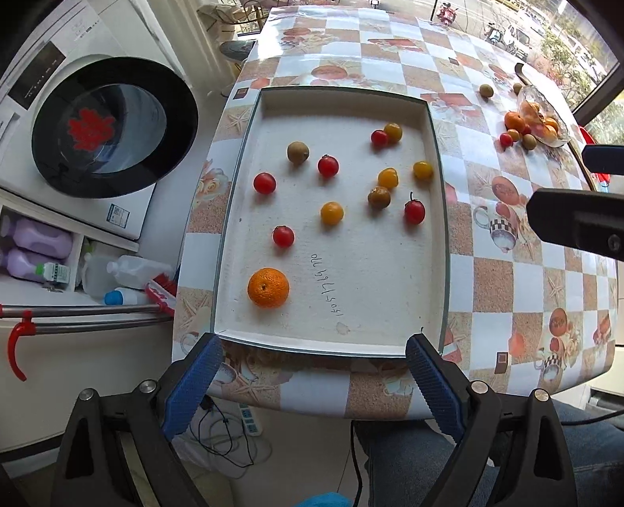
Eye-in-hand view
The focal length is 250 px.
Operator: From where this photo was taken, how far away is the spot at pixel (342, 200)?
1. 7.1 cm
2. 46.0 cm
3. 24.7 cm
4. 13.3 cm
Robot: 3.
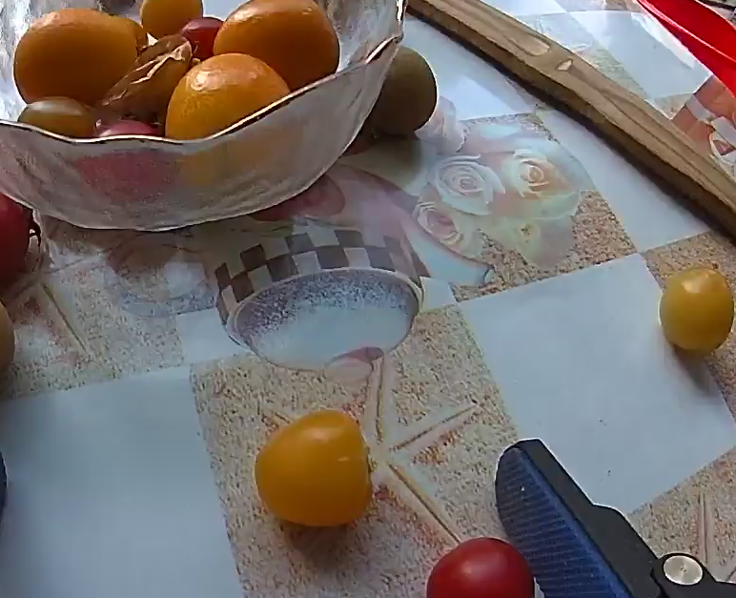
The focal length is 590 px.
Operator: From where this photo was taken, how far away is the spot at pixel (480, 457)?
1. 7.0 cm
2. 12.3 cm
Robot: 2.
